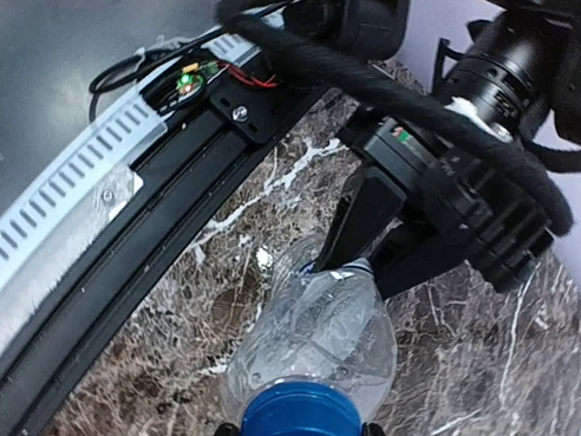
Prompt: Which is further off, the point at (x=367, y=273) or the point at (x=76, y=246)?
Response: point at (x=76, y=246)

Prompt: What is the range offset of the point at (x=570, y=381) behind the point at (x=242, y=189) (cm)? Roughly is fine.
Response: 17

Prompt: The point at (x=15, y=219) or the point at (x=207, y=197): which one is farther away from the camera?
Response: point at (x=207, y=197)

